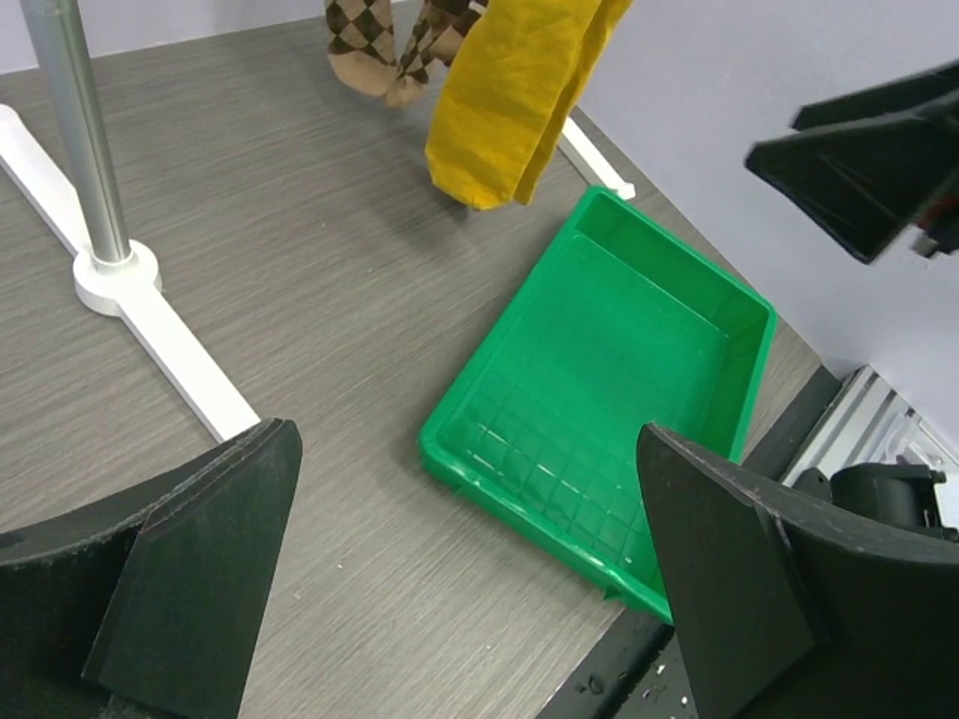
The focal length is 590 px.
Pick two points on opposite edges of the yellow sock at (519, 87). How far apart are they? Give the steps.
Actual span ≈ 8.9 cm
Edge pixels: (458, 57), (566, 111)
Span in the image = sqrt((566 - 458)^2 + (111 - 57)^2) = 121 px
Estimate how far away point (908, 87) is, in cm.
29.3
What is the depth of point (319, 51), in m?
0.670
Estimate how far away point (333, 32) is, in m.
0.565
